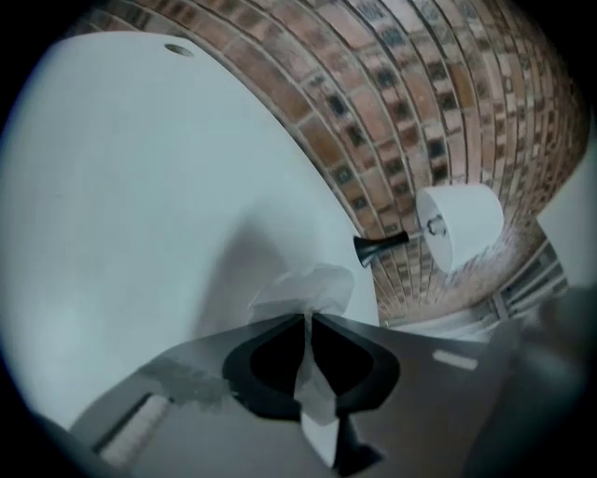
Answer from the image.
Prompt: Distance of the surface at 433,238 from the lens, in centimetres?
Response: 28.5 centimetres.

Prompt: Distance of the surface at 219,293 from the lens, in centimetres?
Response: 6.7 centimetres.

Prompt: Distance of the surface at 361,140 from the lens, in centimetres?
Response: 25.0 centimetres.

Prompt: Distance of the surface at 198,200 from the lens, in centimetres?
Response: 7.3 centimetres.

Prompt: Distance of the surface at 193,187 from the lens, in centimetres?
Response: 7.2 centimetres.

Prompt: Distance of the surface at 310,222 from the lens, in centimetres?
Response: 18.4 centimetres.

